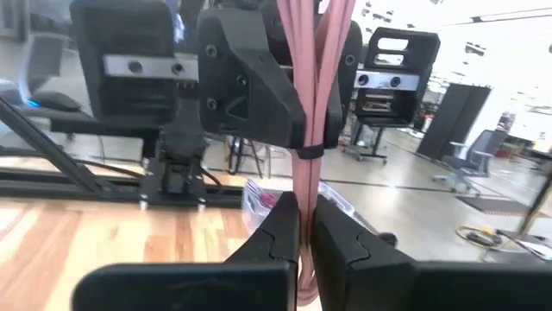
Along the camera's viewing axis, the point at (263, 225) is 0.077m out.
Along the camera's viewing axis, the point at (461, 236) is 2.851m out.
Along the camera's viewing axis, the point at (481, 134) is 4.546m out.
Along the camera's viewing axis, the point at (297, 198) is 0.093m out.
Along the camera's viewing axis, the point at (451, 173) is 4.940m out.
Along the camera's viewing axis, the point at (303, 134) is 0.084m out.
